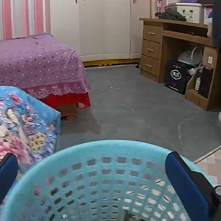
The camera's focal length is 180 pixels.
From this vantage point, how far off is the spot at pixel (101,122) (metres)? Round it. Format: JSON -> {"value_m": 1.26}
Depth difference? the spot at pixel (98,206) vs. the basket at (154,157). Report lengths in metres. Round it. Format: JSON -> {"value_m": 0.05}
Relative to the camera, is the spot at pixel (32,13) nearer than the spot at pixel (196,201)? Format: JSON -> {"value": false}
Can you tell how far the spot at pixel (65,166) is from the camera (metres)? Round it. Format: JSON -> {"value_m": 0.24}
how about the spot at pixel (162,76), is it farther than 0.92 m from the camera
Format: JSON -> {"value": true}
